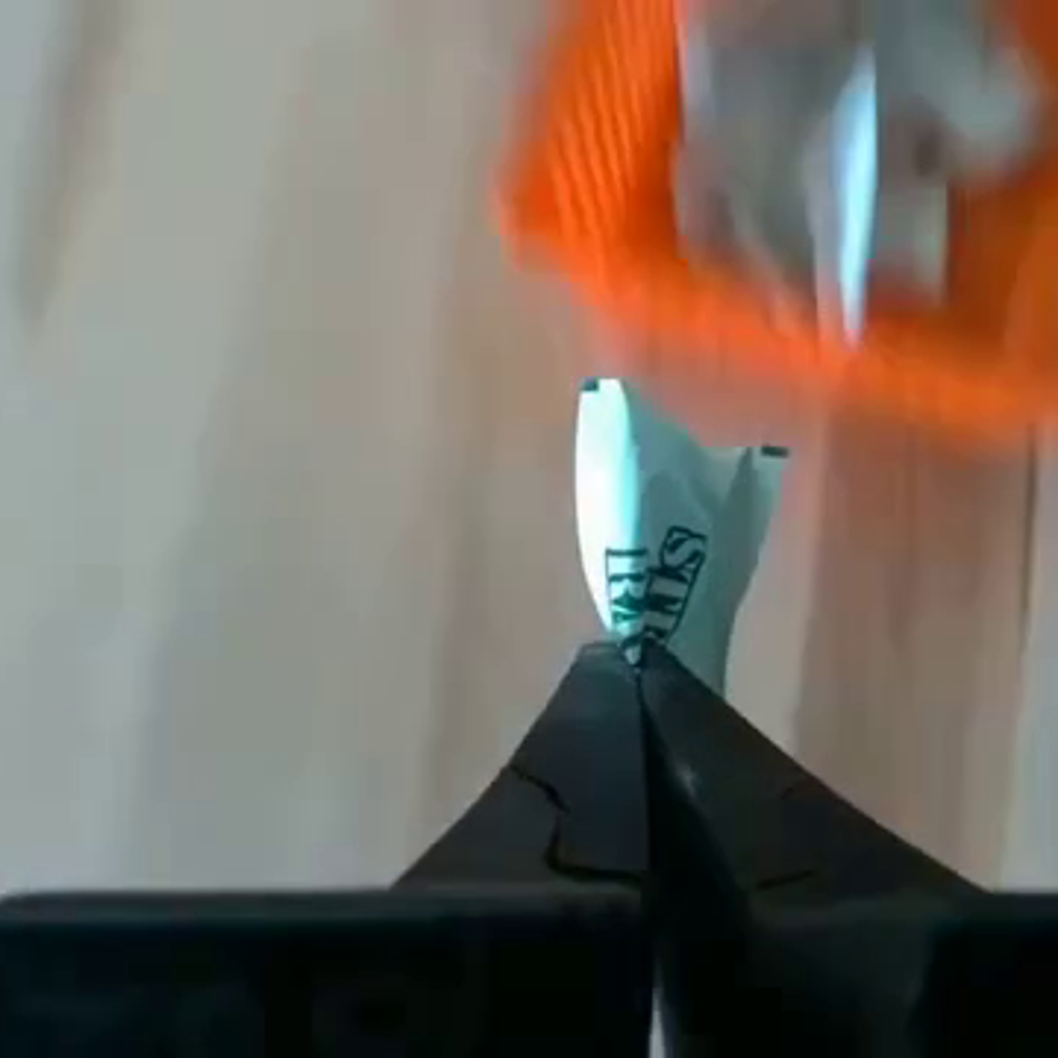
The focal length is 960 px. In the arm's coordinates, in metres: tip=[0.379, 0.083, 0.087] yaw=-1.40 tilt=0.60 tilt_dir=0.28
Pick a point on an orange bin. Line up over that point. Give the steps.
Orange bin: at (900, 207)
Where the gripper would land: (638, 737)
Offset right in the picture ≈ 0.058 m
Offset up in the picture ≈ 0.107 m
Picture right, in the arm's axes = (cos(yaw), sin(yaw)) = (cos(-1.40), sin(-1.40)) = (0.170, -0.985)
Picture up, in the arm's axes = (-sin(yaw), cos(yaw)) = (0.985, 0.170)
Move = offset right × picture right + offset up × picture up = 0.058 × (0.170, -0.985) + 0.107 × (0.985, 0.170) = (0.115, -0.039) m
New position = tip + move = (0.379, 0.083) + (0.115, -0.039) = (0.494, 0.044) m
Length of the move = √(0.115² + (-0.039)²) = 0.121 m
Already lined up (within 0.02 m)? 0.121 ≥ 0.02, so no
